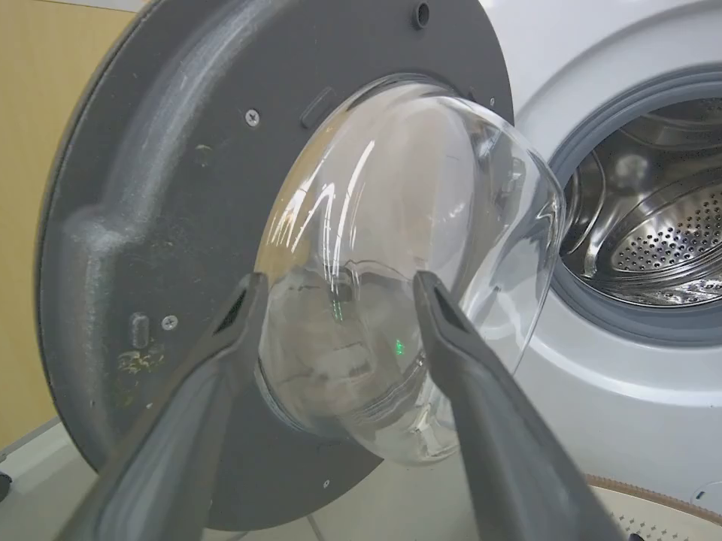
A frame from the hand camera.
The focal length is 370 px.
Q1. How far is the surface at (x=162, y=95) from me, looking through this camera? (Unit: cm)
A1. 15.7

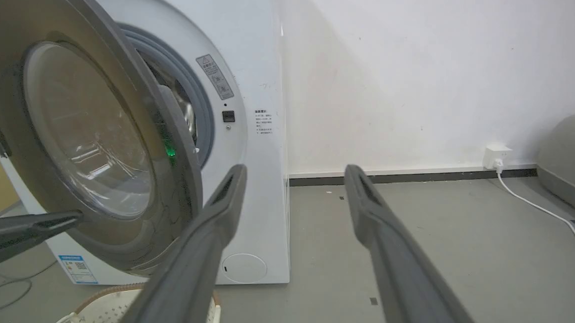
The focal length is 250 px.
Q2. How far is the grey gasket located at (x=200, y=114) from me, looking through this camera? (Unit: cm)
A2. 46.2

